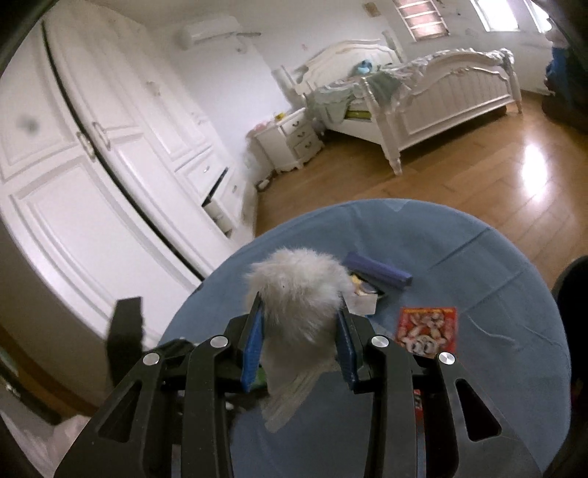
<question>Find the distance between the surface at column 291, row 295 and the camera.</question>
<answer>About 4.2 in from the camera.</answer>
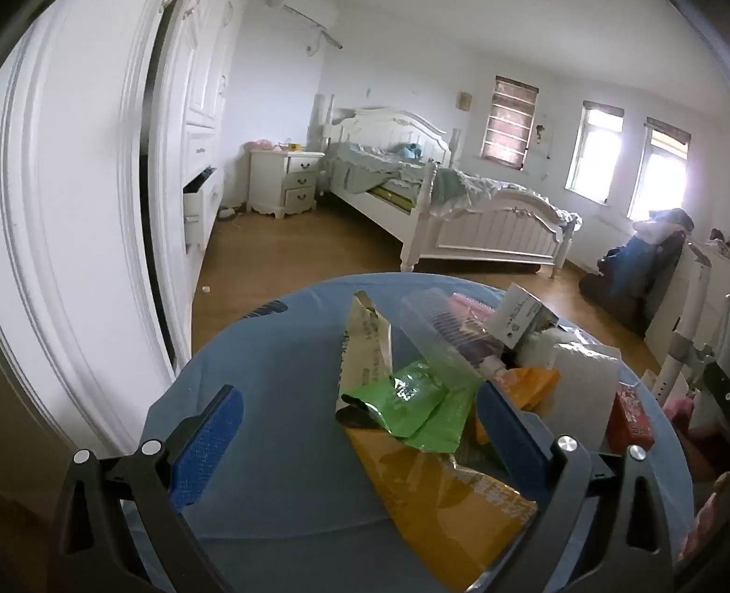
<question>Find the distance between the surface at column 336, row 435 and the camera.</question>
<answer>About 6.8 in from the camera.</answer>
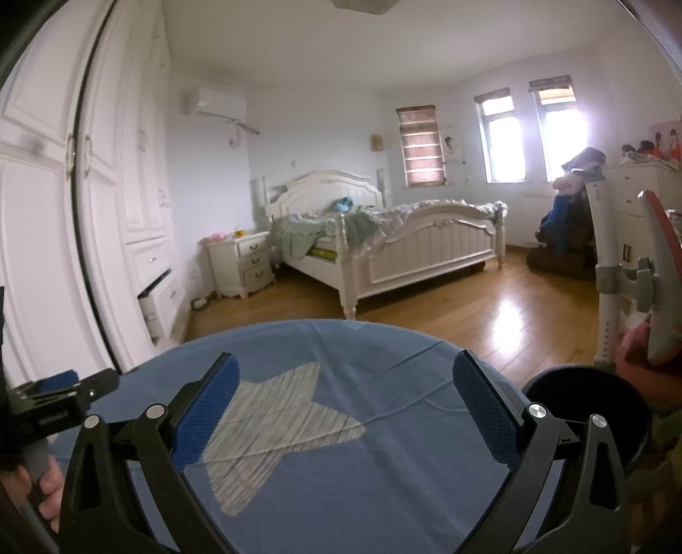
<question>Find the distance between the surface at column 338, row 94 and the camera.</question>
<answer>About 134.2 in from the camera.</answer>
